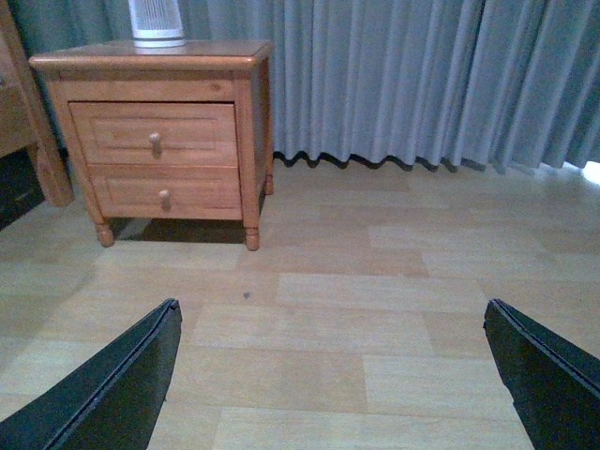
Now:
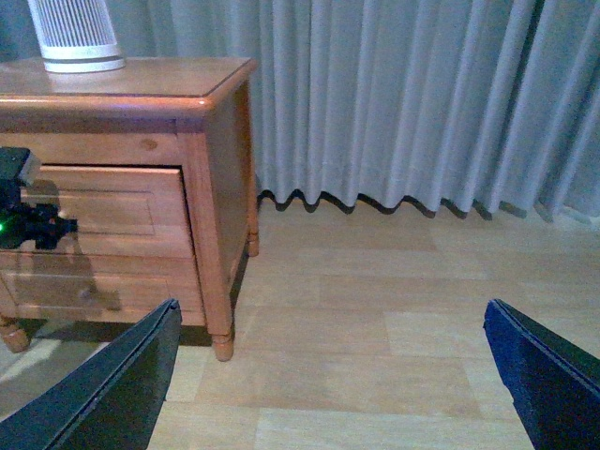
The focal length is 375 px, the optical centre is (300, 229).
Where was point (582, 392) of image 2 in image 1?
on the gripper
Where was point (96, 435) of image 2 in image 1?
on the gripper
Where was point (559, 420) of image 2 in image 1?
on the gripper
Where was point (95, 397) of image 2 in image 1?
on the gripper
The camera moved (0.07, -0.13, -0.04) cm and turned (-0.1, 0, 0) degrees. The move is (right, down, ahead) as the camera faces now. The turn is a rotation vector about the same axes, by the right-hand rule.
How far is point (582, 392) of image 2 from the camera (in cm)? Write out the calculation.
Same point in image 1: it moves with the camera, so can't triangulate
Depth ≈ 7.1 cm
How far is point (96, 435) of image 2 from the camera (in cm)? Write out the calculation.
Same point in image 1: it moves with the camera, so can't triangulate
Depth ≈ 6.6 cm
